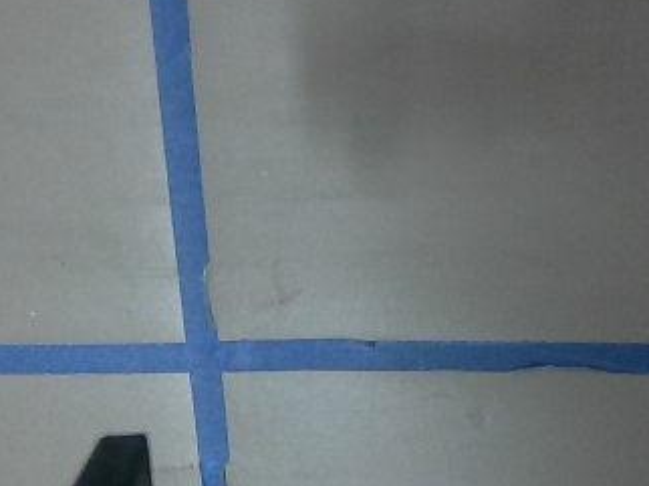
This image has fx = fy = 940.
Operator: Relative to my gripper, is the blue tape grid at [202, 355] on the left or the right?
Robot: Left, that's it.
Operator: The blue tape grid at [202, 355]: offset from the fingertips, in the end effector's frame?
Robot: You'd move 2.5 in left, 1.0 in down and 4.8 in forward.
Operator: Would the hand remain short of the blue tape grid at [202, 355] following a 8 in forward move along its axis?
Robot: No.
